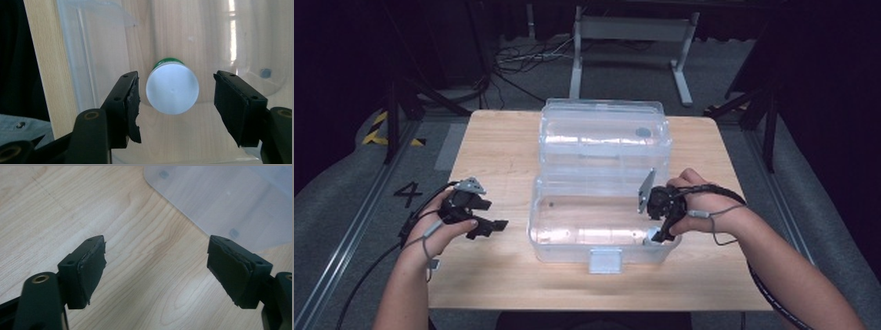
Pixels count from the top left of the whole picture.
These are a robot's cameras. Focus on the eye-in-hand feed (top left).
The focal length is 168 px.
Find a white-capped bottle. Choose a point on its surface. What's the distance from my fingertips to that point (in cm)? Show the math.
Where the fingertips would meet: pixel (176, 81), depth ≈ 11.2 cm
White-capped bottle: pixel (172, 87), depth ≈ 12.5 cm
Ahead = object depth − fingertip depth = 12.5 − 11.2 = 1.3 cm
Right of the fingertips ≈ -0.2 cm
Down from the fingertips ≈ 0.5 cm
Straight-line distance = √(ahead² + right² + down²) = √(1.3² + (-0.2)² + 0.5²) = 1.4 cm
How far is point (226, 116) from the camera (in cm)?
8.6
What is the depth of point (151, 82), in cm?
12.6
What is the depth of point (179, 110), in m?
0.128
